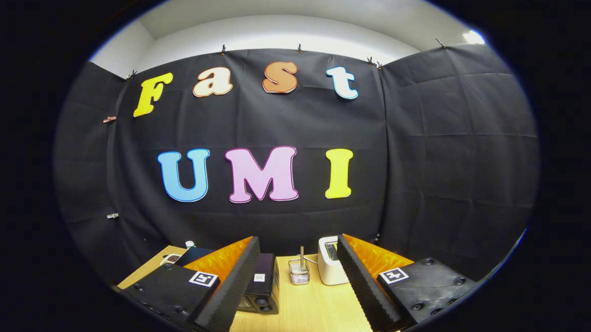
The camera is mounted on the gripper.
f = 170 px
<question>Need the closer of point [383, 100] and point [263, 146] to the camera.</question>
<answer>point [263, 146]</answer>
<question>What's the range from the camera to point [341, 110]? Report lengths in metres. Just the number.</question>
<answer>0.948</answer>
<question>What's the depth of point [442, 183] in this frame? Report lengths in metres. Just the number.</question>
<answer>0.628</answer>
